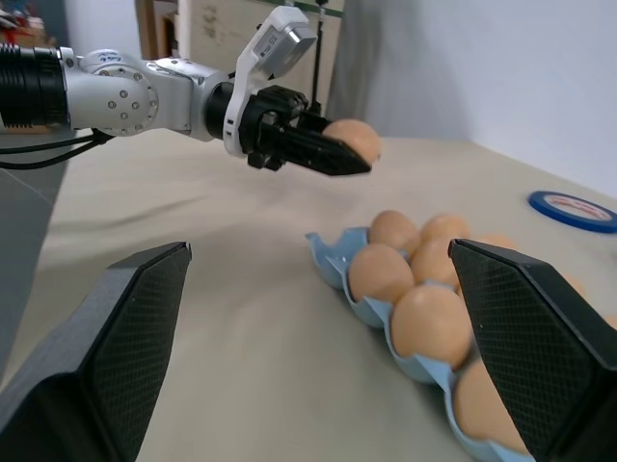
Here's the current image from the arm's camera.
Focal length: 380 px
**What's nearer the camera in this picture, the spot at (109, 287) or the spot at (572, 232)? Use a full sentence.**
Of the spot at (109, 287) and the spot at (572, 232), nearest the camera position is the spot at (109, 287).

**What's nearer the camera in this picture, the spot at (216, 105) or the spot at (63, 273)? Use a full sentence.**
Of the spot at (216, 105) and the spot at (63, 273), nearest the camera position is the spot at (63, 273).

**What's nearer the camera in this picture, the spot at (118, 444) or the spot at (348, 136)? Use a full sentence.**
Of the spot at (118, 444) and the spot at (348, 136), nearest the camera position is the spot at (118, 444).

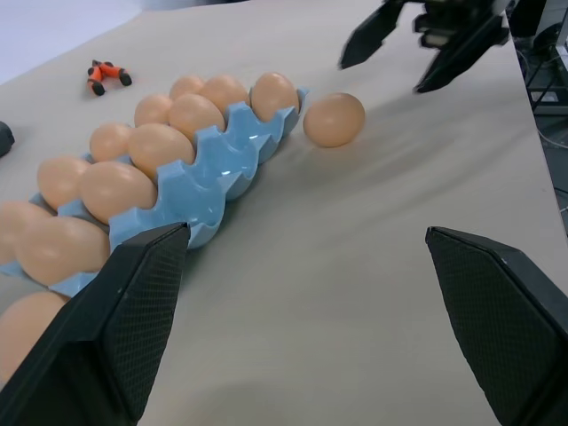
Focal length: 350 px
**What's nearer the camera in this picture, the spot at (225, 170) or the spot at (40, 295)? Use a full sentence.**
Of the spot at (225, 170) and the spot at (40, 295), nearest the camera position is the spot at (40, 295).

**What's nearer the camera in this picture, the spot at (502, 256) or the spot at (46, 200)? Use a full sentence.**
Of the spot at (502, 256) and the spot at (46, 200), nearest the camera position is the spot at (502, 256).

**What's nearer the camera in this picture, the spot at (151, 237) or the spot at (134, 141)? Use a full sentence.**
Of the spot at (151, 237) and the spot at (134, 141), nearest the camera position is the spot at (151, 237).

